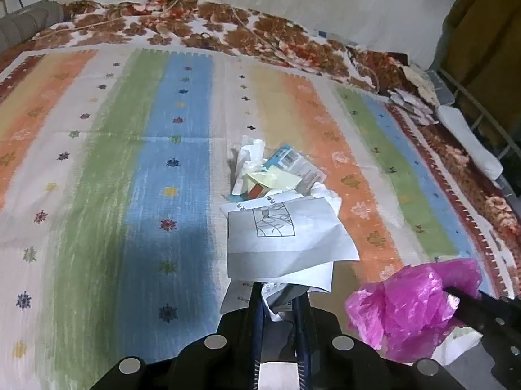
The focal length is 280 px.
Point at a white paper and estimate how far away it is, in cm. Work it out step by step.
Position in the image: (277, 240)
Opposite edges: (227, 251), (343, 227)
Span in pixels = √((343 − 227)² + (251 − 227)²) = 118 px
Physical span ≈ 5.0 cm
Depth = focal length × physical span ÷ span in pixels = 280 × 5.0 ÷ 118 = 11.9 cm
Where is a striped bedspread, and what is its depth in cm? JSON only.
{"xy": [70, 226], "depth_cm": 28.6}
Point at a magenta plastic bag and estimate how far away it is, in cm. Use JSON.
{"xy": [407, 309], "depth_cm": 15.0}
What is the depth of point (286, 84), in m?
0.705
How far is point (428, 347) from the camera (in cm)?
15.1
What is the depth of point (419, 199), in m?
0.592
